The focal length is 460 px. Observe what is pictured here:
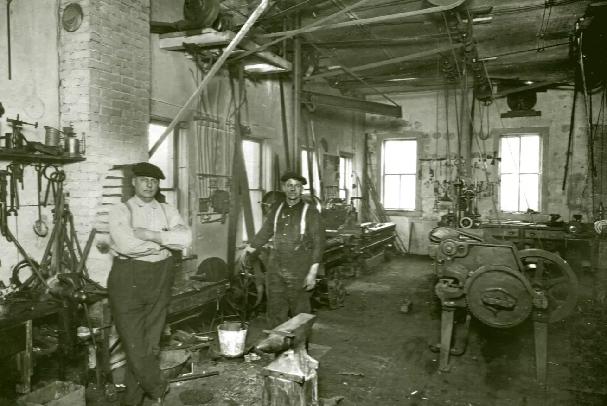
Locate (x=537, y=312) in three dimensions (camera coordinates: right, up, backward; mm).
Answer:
(2269, -1060, -4465)

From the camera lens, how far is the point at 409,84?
457 inches

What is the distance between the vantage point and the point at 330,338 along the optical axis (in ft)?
18.7

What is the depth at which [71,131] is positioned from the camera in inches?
180

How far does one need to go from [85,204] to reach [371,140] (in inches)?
383

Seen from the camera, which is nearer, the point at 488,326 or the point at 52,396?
the point at 52,396

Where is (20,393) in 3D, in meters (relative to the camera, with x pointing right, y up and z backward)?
(-2.38, -1.60, -3.87)

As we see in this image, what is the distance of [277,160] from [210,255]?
253 centimetres

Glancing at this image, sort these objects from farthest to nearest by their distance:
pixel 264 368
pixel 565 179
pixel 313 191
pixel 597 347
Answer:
pixel 565 179 > pixel 313 191 > pixel 597 347 > pixel 264 368

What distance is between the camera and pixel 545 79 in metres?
11.4

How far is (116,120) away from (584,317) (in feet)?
22.0

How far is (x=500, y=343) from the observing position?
17.9 feet

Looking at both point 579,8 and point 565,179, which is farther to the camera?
point 565,179

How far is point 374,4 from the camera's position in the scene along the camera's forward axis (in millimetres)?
6785

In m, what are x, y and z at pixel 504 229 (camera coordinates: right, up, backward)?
(3.73, -0.50, -8.55)

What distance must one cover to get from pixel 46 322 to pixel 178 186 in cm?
249

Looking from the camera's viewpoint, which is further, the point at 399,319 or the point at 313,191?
the point at 313,191

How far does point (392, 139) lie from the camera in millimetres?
13055

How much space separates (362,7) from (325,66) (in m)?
2.16

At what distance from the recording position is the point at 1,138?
4.04m

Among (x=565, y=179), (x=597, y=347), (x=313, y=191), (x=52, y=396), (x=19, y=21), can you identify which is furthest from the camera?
(x=565, y=179)

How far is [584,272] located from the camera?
26.4 feet

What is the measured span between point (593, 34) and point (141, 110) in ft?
22.4
